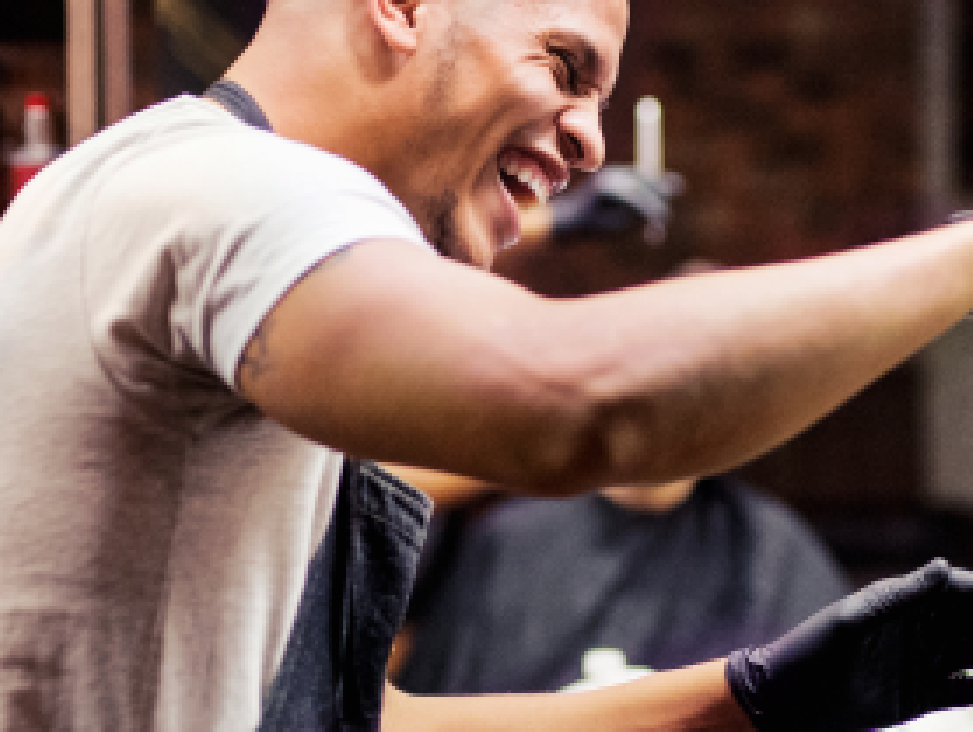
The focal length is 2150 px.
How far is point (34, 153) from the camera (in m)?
2.543
